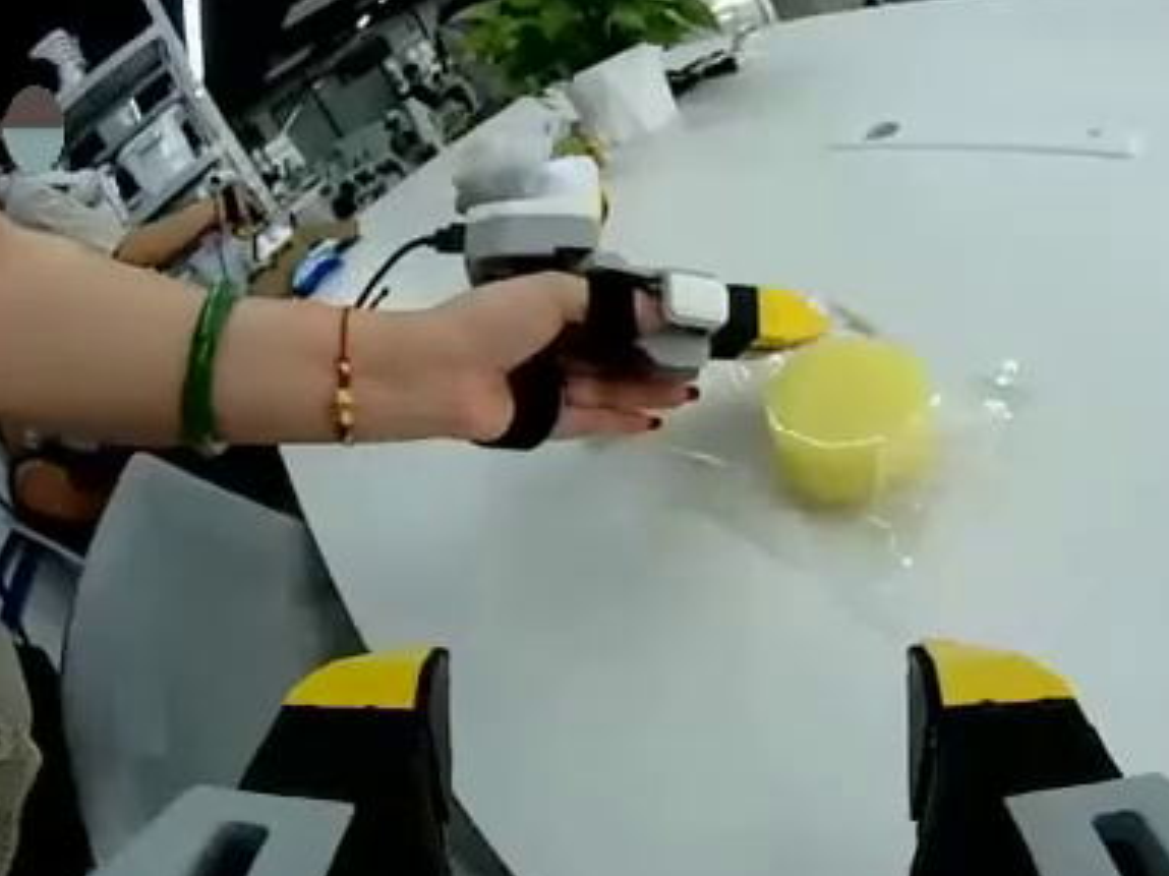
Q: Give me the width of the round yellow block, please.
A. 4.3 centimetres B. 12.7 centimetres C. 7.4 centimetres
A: C
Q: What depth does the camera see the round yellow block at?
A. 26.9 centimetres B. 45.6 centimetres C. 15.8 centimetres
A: A
